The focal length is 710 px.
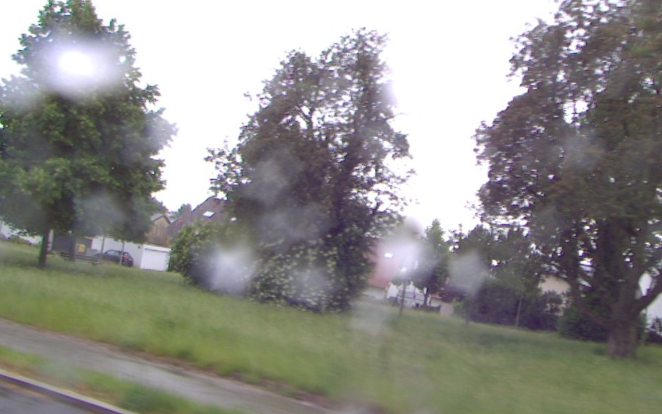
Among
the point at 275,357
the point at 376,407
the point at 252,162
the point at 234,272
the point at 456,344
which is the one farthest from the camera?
the point at 234,272

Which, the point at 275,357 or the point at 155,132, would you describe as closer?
the point at 275,357

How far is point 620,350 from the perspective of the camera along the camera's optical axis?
20.3 m

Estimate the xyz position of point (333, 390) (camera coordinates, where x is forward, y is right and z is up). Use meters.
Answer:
(8.84, 0.04, -2.24)

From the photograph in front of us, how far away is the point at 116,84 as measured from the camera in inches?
1011

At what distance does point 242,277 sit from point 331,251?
6.25 meters

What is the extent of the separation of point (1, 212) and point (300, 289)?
32.2ft

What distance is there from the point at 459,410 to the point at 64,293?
10.1 metres

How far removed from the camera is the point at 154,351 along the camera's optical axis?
417 inches

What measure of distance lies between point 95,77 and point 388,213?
36.9 feet

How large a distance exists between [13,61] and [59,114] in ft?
11.9

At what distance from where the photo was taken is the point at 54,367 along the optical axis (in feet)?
24.7

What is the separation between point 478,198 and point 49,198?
13.9 meters

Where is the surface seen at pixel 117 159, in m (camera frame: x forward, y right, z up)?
(24.91, -7.12, 1.47)

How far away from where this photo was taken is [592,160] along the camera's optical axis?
20.4m

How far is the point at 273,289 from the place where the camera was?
25.9 m

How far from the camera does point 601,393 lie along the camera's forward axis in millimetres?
12582

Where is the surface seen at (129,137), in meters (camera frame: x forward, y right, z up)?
(24.80, -6.66, 2.19)

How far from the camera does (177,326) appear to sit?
1227cm

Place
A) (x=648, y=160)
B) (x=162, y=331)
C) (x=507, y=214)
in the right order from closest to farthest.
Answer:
(x=162, y=331), (x=648, y=160), (x=507, y=214)

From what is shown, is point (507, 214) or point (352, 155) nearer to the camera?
point (507, 214)

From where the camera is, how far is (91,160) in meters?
24.4

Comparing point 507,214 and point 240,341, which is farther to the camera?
point 507,214
